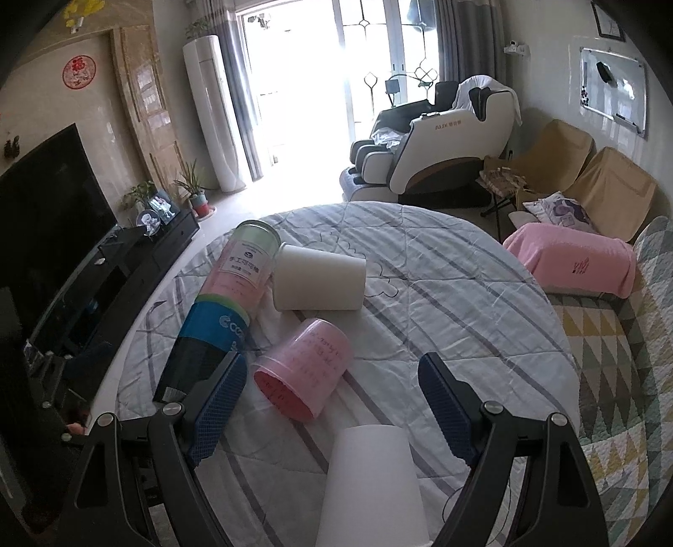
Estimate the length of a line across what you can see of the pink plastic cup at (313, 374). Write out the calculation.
Real size ≈ 5.3 cm
Edge pixels: (281, 342), (331, 392)
Size in pixels = √((331 - 281)² + (392 - 342)²) = 71 px
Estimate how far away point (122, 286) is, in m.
1.14
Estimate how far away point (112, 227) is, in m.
1.17
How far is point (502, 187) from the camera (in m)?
1.16
